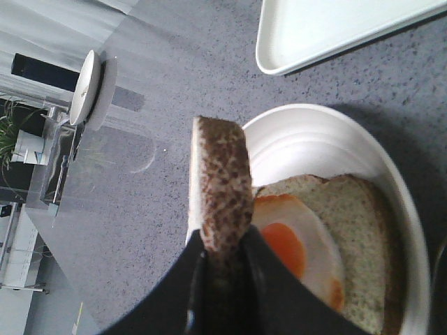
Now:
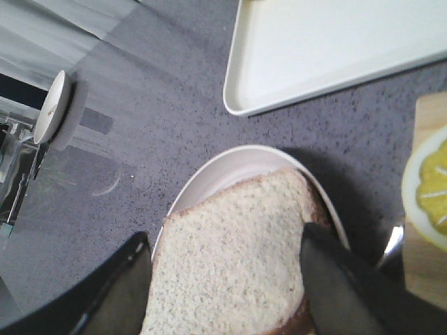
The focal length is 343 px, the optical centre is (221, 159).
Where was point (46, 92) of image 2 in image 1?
[78, 74]
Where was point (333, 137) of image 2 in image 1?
[389, 87]
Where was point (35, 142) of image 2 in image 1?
[72, 123]
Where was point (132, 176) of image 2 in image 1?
[164, 150]
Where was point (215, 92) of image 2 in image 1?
[246, 53]
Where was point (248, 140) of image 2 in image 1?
[286, 101]
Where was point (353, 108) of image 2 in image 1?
[412, 51]
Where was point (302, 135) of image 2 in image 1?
[349, 88]
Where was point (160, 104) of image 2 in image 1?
[189, 73]
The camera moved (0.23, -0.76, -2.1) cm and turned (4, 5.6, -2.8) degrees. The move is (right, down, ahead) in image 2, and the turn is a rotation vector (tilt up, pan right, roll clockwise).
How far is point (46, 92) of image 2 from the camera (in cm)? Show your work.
In image 1: (78, 74)
Lens distortion: small
With the camera's turn undone = (78, 74) rotated by (-4, -5.6, 2.8) degrees = (43, 88)
Parallax in y = 88 - 92 = -4 px, too small to triangulate
Depth by eye ≈ 112.2 cm
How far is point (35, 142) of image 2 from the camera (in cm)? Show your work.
In image 1: (72, 123)
Lens distortion: small
With the camera's turn undone = (72, 123) rotated by (-4, -5.6, 2.8) degrees = (33, 138)
Parallax in y = 138 - 142 = -4 px, too small to triangulate
Depth by eye ≈ 95.8 cm
